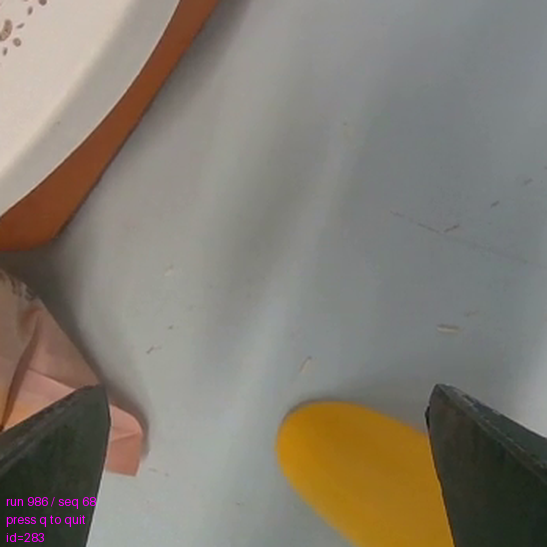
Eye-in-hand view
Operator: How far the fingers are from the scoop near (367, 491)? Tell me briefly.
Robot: About 121 mm from the scoop near (367, 491).
